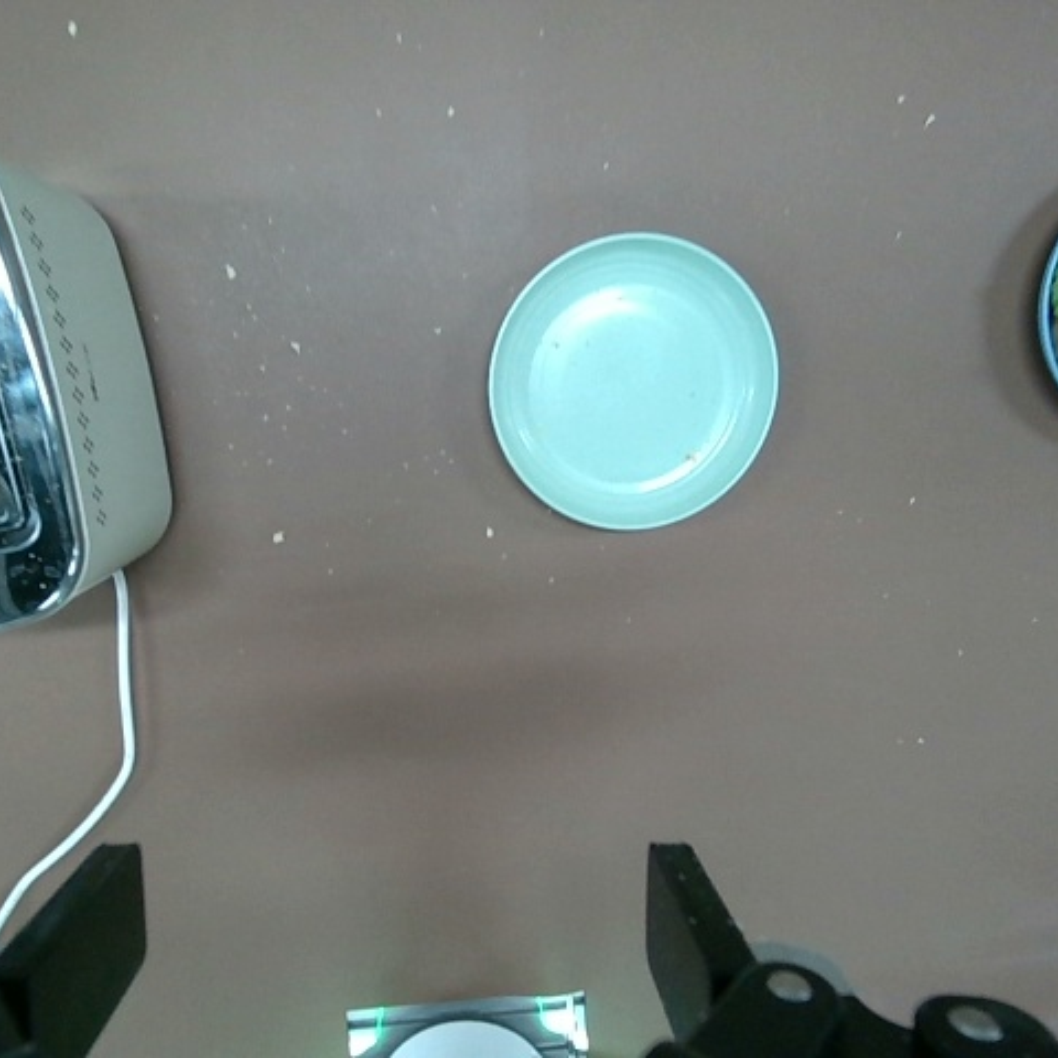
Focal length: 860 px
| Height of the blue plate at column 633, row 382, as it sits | 0.7 inches. |
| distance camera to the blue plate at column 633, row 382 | 23.3 inches. |
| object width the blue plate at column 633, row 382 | 7.7 inches. |
